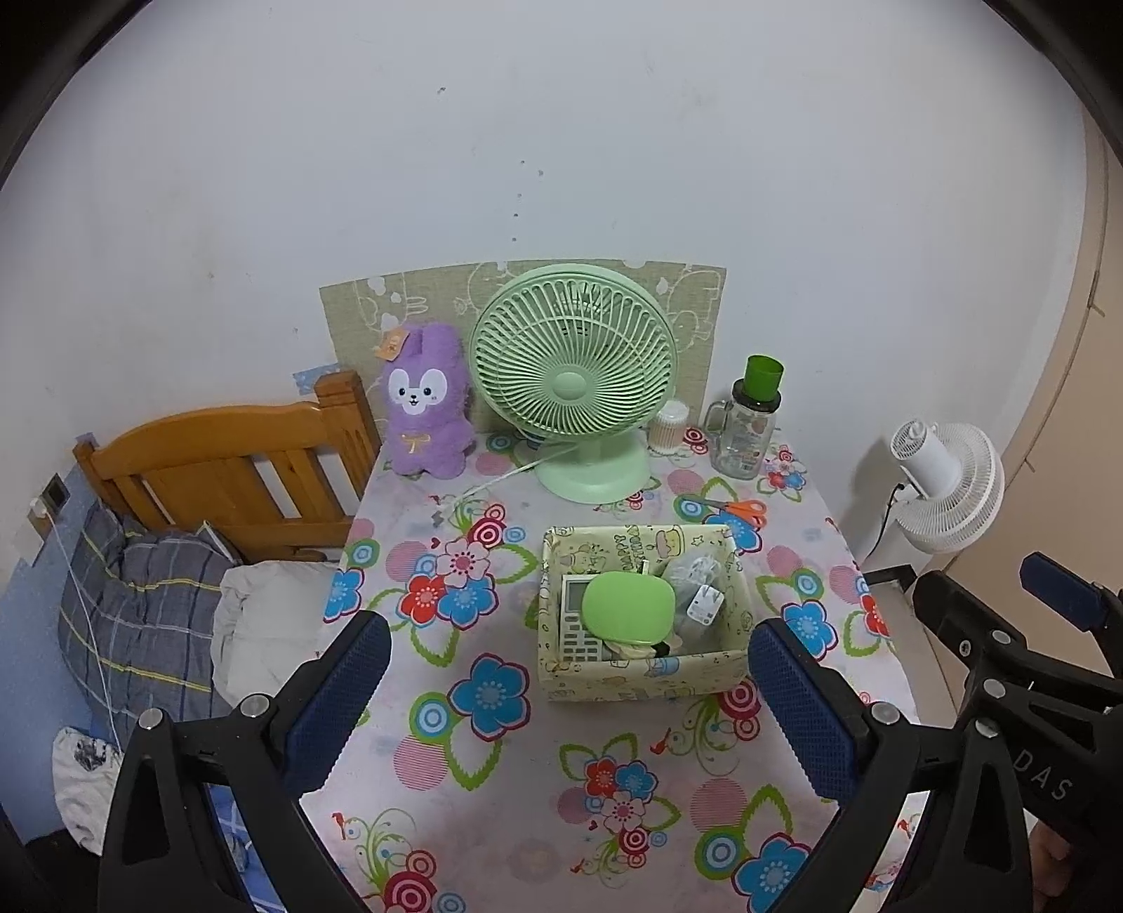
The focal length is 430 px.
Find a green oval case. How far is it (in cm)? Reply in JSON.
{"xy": [629, 608], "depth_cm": 41.0}
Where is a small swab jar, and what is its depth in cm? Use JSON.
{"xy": [665, 428], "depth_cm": 64.0}
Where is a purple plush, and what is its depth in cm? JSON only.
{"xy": [425, 404], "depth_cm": 56.8}
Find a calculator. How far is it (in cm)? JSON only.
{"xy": [580, 626], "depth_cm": 43.0}
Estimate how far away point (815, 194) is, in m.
0.45
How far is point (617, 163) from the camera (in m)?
0.43
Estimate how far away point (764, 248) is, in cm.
51.7
